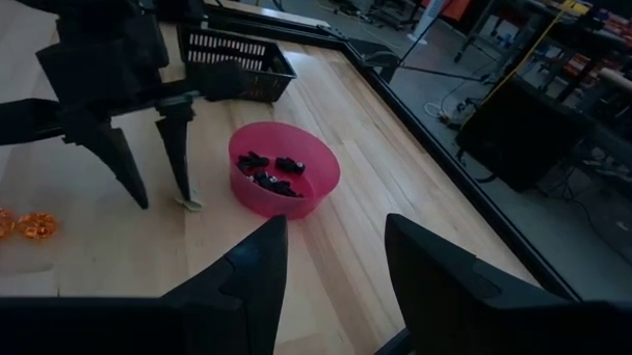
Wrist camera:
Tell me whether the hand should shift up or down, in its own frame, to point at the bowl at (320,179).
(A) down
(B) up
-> A
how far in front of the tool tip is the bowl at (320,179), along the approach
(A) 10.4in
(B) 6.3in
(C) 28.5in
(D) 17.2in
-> A
